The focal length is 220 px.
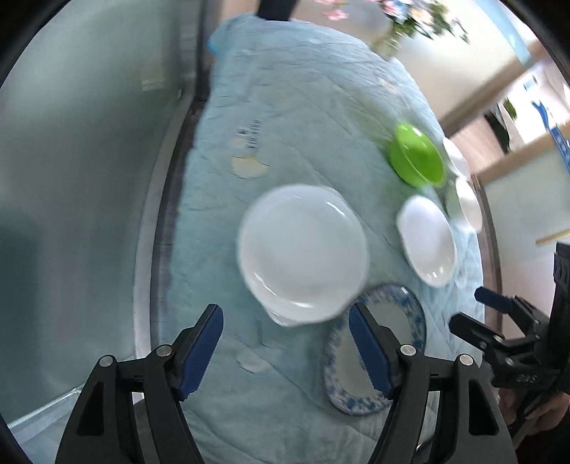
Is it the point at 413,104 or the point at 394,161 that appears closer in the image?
the point at 394,161

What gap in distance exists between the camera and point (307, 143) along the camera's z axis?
0.286 m

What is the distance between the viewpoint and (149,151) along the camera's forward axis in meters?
0.608

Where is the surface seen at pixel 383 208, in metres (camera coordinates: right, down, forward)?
(0.145, -0.056, 0.298)

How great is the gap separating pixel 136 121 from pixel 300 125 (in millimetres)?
682

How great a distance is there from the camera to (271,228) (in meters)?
0.244

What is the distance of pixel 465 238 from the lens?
0.358 m

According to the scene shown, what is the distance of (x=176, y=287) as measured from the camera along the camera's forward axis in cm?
20.1

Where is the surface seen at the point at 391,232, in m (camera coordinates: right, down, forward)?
(0.153, -0.021, 0.292)

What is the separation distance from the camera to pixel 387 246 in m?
0.284

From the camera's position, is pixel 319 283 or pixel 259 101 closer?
pixel 319 283

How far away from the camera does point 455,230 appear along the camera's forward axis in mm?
350

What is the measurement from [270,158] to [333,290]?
182 millimetres

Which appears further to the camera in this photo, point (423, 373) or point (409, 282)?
point (409, 282)

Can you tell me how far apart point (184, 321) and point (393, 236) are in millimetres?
291

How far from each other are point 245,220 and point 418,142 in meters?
0.340

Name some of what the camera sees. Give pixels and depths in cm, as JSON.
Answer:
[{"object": "patterned plate", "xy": [396, 315], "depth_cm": 26.4}, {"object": "large white plate", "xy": [302, 250], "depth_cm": 24.8}]

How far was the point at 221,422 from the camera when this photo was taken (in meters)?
0.175
